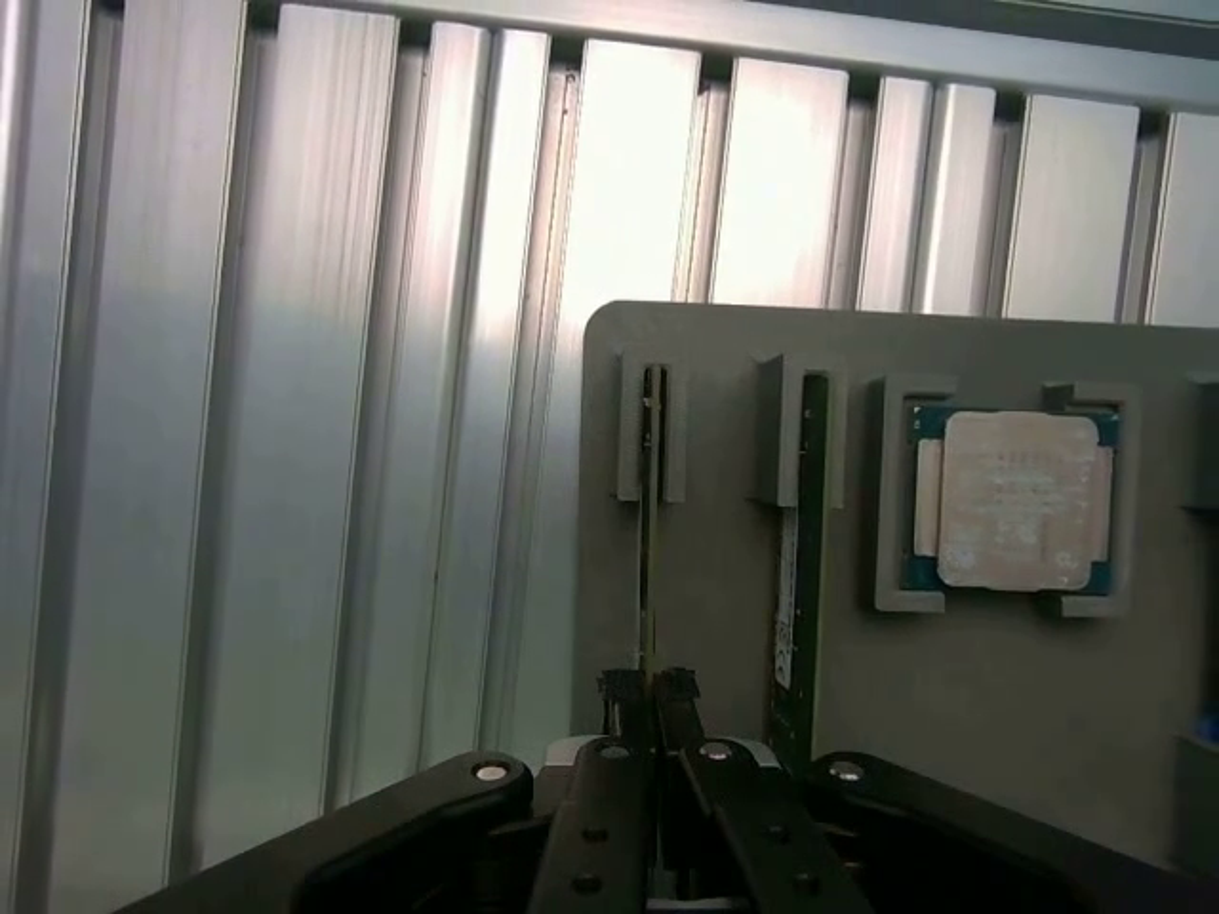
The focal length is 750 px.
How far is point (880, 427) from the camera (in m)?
0.18
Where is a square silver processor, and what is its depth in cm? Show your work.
Location: (1014, 503)
Edges: (916, 495), (1108, 506)
Apparent span = √((1108 − 916)² + (506 − 495)²) = 192 px
Actual span ≈ 4.9 cm
Depth = focal length × actual span ÷ apparent span = 750 × 4.9 ÷ 192 = 19.1 cm
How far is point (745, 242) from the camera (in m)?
0.20
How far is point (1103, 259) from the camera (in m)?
0.20
